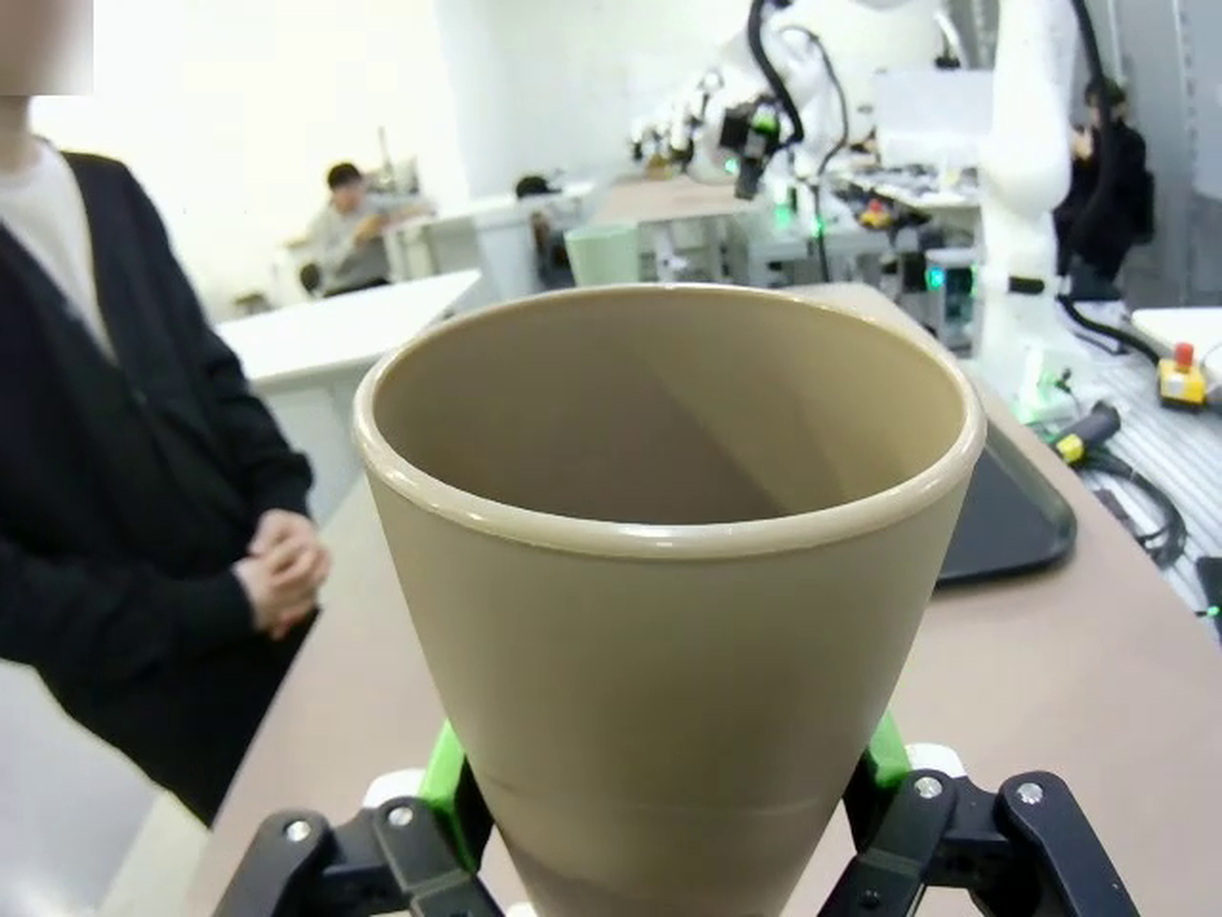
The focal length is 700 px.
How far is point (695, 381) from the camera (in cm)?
12.1
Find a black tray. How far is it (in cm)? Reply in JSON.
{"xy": [1016, 530], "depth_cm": 43.5}
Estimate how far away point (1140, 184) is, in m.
2.42
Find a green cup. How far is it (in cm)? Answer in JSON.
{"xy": [604, 253], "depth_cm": 78.7}
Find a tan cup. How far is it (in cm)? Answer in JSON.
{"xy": [669, 505], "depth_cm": 13.1}
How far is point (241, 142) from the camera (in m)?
3.48
